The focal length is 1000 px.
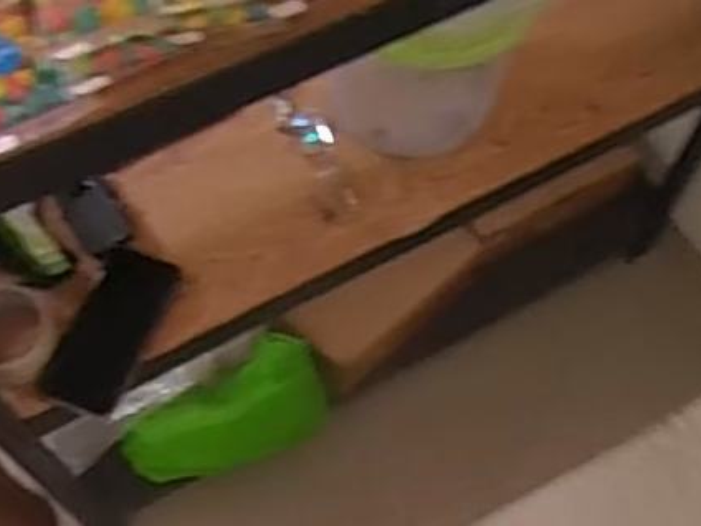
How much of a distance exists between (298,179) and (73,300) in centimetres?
24.5

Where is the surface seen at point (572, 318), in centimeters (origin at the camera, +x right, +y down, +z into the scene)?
(31.7, 7.9, 141.9)

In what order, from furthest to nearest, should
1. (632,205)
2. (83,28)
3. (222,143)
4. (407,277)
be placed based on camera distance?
(632,205) → (407,277) → (222,143) → (83,28)

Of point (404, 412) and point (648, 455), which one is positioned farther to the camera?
point (404, 412)

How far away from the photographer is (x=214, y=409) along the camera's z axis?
1.18 m

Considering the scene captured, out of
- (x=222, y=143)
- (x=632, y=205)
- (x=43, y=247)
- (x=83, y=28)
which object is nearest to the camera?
(x=83, y=28)

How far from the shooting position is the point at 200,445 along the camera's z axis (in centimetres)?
118.0

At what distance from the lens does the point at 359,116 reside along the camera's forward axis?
985mm

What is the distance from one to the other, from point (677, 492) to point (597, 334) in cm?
82.2

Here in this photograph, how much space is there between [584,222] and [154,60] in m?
0.89

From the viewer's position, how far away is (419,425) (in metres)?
1.44

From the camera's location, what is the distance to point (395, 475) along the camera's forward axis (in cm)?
143.4

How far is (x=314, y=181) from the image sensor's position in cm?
98.5

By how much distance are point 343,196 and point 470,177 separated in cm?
13.9

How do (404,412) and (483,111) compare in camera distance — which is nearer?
(483,111)

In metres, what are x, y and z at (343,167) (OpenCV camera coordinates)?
(-0.007, -0.094, 0.984)

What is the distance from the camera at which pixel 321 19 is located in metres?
0.64

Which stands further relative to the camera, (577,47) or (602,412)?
(602,412)

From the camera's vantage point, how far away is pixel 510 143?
1.03 meters

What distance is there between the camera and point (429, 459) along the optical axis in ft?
4.72

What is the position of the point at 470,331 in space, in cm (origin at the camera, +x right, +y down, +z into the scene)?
(17.2, 9.8, 143.0)

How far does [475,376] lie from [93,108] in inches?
36.88

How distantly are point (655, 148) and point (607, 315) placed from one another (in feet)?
0.83
